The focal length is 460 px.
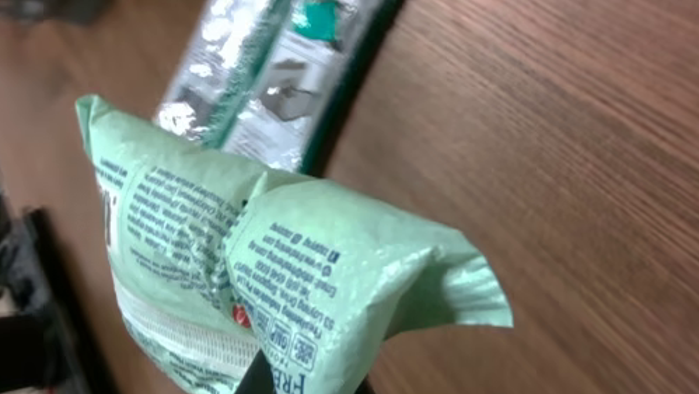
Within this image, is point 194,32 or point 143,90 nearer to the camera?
point 194,32

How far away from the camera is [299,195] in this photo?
8.8 cm

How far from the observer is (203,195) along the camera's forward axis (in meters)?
0.10

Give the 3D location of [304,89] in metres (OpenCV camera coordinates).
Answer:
(-0.025, -0.059, 0.248)

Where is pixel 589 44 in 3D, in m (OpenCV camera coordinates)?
(0.096, -0.061, 0.192)

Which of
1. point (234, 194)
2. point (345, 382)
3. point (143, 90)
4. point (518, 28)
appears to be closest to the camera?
point (345, 382)

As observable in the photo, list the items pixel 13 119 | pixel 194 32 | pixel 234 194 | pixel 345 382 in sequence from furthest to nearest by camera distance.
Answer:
pixel 13 119 > pixel 194 32 > pixel 234 194 > pixel 345 382

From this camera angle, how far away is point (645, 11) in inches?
7.20

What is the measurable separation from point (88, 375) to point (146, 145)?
308mm

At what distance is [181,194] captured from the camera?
0.10 meters

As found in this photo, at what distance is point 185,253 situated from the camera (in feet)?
0.31

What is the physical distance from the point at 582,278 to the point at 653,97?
7.2 cm

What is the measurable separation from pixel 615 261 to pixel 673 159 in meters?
0.04

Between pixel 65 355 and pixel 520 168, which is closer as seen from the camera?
pixel 520 168

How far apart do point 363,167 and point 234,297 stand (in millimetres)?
156

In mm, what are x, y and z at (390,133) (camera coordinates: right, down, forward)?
(20, -32, 234)

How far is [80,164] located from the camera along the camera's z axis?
40.0 cm

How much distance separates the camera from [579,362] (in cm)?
18.3

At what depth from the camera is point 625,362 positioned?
0.17 m

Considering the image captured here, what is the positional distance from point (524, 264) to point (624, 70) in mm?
84

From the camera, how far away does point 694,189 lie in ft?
0.56

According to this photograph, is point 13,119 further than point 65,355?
Yes

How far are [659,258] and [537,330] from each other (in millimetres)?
51
